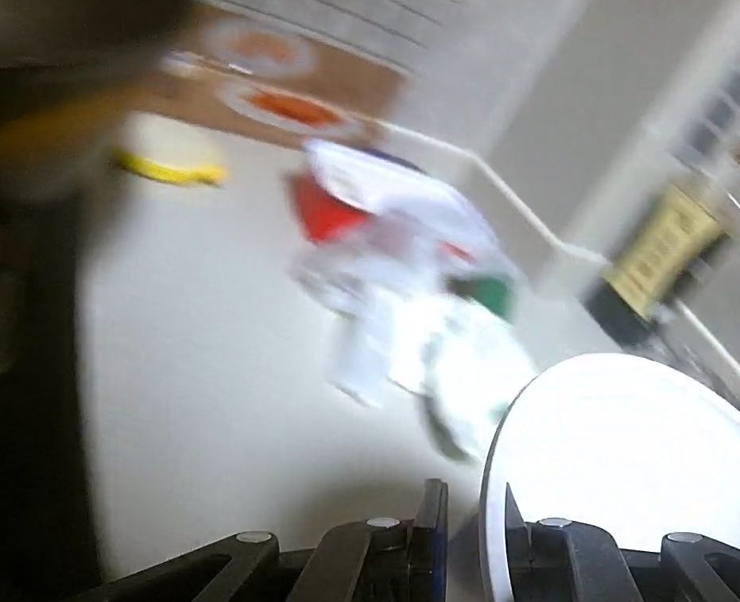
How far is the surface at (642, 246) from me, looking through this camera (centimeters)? That's 60.7 centimeters.
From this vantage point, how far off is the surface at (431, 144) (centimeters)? I'd say 70.1 centimeters.
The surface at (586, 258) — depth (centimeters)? Its depth is about 63.2 centimeters.
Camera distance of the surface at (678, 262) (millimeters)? The surface at (678, 262) sits about 568 millimeters away.
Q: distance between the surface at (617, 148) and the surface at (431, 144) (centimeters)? 22.9 centimeters
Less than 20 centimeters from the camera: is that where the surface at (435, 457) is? nope
